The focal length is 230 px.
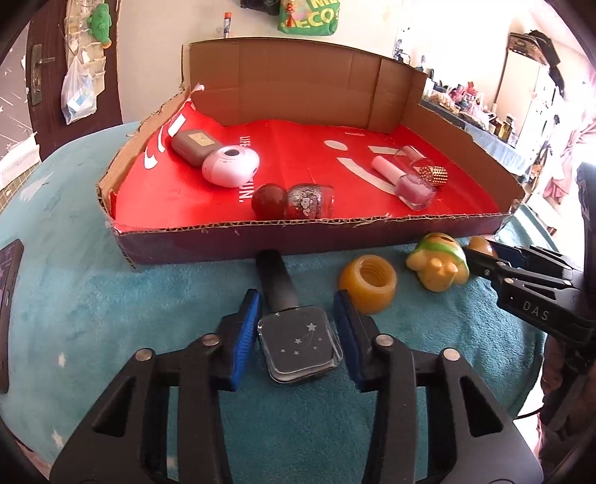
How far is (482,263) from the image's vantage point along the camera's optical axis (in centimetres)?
13.2

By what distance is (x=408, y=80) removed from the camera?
11.33 inches

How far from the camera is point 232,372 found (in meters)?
0.067

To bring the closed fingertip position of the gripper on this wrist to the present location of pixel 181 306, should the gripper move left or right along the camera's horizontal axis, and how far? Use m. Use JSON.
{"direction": "left", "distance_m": 0.065}

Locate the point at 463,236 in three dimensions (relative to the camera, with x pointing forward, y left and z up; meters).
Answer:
(0.185, -0.168, 0.001)

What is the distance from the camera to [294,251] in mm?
144

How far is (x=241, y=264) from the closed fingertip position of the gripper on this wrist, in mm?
40

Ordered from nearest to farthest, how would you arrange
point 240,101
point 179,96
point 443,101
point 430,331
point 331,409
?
1. point 331,409
2. point 430,331
3. point 179,96
4. point 240,101
5. point 443,101

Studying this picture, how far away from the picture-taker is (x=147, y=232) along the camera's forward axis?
0.098m

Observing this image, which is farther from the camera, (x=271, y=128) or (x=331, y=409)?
(x=271, y=128)

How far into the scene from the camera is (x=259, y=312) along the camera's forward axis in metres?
0.110

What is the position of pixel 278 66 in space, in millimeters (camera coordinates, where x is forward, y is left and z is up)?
(256, 24, 241)

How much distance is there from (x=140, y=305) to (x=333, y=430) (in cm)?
12.5

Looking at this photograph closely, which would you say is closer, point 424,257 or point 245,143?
point 424,257

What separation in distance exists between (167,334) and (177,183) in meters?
0.121

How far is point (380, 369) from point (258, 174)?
0.189m

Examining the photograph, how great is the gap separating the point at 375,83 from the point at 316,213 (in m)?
0.295

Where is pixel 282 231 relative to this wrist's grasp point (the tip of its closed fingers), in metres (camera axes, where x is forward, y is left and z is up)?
(-0.015, 0.007, 0.038)

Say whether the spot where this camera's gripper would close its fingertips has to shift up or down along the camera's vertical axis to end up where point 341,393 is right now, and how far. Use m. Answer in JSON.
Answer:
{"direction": "down", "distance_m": 0.042}

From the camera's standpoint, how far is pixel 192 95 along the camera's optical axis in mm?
256

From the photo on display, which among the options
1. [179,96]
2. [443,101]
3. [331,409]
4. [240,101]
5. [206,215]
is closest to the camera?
[331,409]

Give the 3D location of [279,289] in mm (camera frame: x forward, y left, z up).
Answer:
(115, 9, -26)

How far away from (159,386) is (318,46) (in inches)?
14.92

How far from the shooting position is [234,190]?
0.189 metres

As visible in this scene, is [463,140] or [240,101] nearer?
[463,140]

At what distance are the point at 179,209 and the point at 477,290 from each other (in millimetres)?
246

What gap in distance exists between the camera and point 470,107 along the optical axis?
91.6cm
